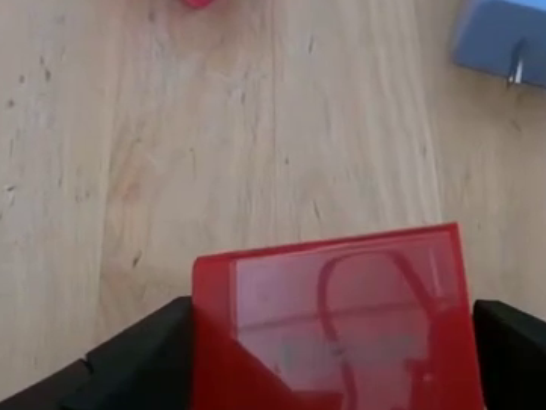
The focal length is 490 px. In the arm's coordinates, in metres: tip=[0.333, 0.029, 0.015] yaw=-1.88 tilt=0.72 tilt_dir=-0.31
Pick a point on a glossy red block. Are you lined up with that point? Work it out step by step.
Glossy red block: at (330, 354)
Spot straight below the gripper: (331, 313)
Offset right in the image ≈ -0.002 m
Offset up in the image ≈ -0.011 m
Image right, in the arm's axes = (cos(yaw), sin(yaw)) = (cos(-1.88), sin(-1.88)) = (-0.304, -0.953)
Image up, in the arm's axes = (-sin(yaw), cos(yaw)) = (0.953, -0.304)
Move = offset right × image right + offset up × image up = -0.002 × (-0.304, -0.953) + (-0.011) × (0.953, -0.304) = (-0.010, 0.005) m
New position = tip + move = (0.333, 0.029) + (-0.010, 0.005) = (0.323, 0.034) m
Distance to move = √((-0.010)² + 0.005²) = 0.011 m
Lined up (within 0.02 m)? 0.011 < 0.02, so yes
